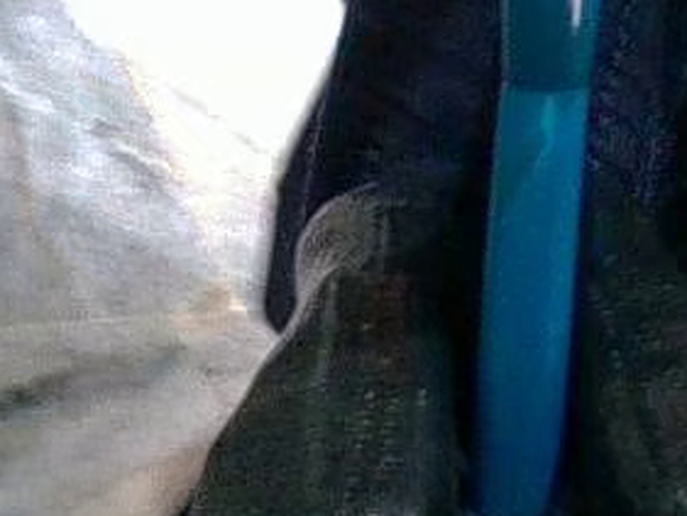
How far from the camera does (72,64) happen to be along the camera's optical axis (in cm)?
78.2

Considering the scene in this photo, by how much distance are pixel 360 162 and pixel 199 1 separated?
74.3 cm

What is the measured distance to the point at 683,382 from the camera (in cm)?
6.1

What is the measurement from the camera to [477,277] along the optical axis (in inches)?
2.87

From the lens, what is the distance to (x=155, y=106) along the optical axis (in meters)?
0.792

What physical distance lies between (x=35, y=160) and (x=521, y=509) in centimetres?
74.1

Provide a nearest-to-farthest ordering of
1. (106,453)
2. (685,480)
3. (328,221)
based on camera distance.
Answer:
1. (685,480)
2. (328,221)
3. (106,453)

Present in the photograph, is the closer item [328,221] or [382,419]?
[382,419]

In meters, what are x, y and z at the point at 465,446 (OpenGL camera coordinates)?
(0.008, -0.013, -0.067)

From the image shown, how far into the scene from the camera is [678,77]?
0.376 ft

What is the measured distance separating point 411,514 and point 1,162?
0.749 metres

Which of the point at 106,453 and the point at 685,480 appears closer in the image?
the point at 685,480

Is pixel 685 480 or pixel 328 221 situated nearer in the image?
pixel 685 480

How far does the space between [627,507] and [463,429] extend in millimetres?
13

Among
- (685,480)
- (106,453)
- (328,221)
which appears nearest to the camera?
(685,480)

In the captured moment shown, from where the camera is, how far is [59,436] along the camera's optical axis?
73.1 cm

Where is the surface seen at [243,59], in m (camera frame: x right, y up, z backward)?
(-0.081, 0.163, -0.818)

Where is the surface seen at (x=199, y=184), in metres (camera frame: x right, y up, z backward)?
(-0.112, 0.058, -0.788)

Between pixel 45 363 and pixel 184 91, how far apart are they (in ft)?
0.766

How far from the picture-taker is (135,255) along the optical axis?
766 mm

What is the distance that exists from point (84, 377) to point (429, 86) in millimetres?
671

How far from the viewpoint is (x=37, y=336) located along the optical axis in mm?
740

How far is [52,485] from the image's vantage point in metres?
0.725
